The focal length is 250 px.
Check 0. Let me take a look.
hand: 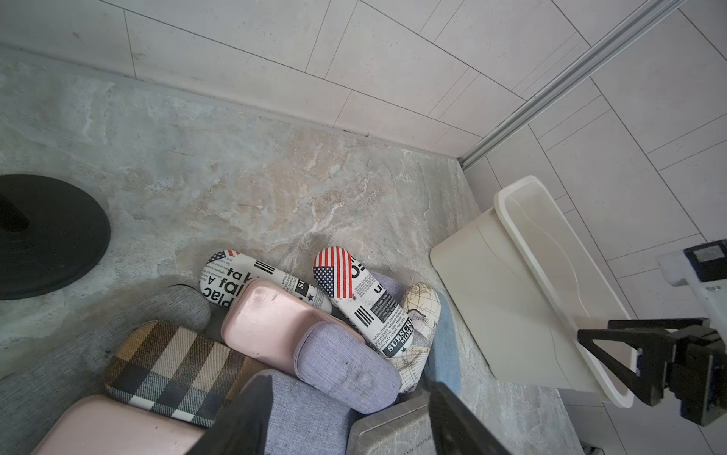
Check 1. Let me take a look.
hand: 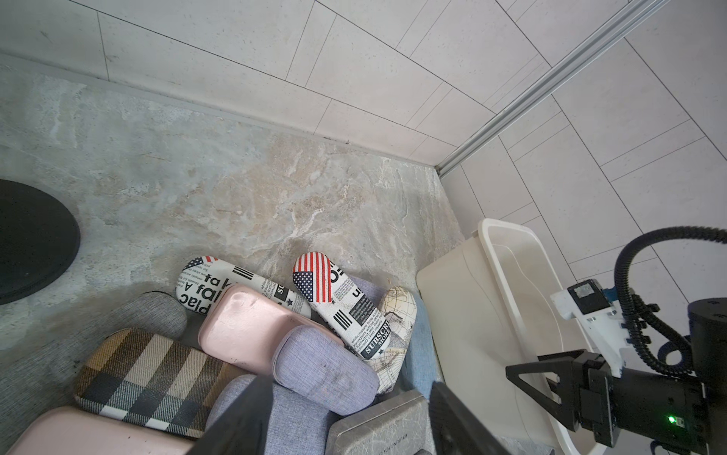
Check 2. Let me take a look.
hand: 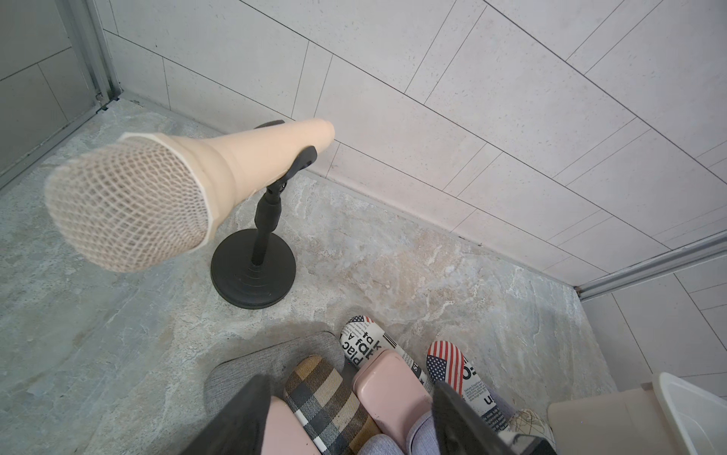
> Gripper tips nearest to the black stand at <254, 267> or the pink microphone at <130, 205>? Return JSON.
{"value": "pink microphone"}
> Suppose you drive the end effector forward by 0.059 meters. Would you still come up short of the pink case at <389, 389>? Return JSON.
{"value": true}
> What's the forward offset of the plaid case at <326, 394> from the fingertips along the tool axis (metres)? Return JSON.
{"value_m": 0.108}
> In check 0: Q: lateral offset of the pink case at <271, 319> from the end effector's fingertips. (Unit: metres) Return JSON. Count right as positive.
{"right_m": -0.085}
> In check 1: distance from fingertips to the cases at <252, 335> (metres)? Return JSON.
{"value_m": 0.210}
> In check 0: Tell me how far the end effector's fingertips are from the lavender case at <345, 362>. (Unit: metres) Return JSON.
{"value_m": 0.184}
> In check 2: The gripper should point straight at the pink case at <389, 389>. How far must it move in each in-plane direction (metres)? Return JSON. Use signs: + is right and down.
{"right_m": 0.043, "down_m": 0.196}
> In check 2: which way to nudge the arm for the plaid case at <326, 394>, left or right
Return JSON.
{"value": "left"}
